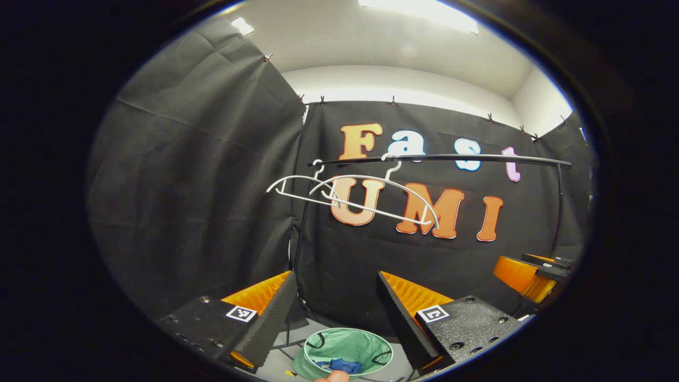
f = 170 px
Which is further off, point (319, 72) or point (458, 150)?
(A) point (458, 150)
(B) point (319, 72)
B
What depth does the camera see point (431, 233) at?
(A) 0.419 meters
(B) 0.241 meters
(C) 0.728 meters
C
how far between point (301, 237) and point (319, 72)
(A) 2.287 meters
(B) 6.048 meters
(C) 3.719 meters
A
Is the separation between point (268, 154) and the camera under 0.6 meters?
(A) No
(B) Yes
A
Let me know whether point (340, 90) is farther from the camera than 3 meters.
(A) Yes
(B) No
B
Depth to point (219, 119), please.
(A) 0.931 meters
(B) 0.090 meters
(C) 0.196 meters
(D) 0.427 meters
D
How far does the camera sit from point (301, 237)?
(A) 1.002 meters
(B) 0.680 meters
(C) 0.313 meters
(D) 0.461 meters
A
